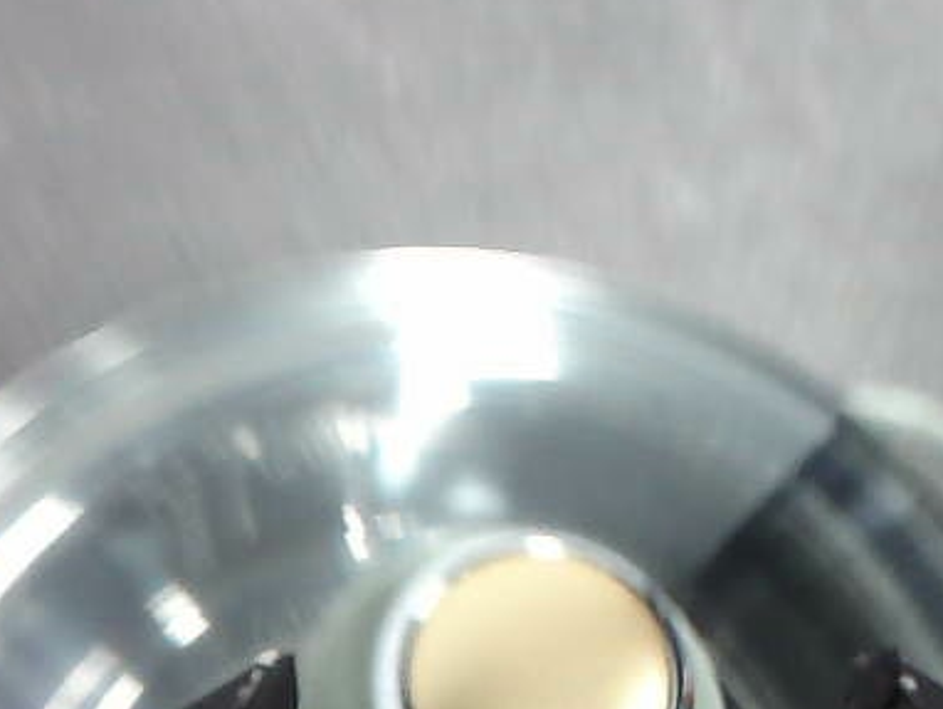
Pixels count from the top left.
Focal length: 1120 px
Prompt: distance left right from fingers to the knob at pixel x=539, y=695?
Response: Left by 0.5 cm

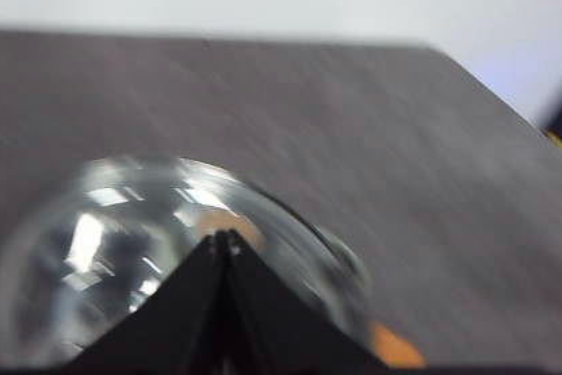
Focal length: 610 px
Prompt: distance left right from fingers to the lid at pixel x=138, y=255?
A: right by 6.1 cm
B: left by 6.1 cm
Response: B

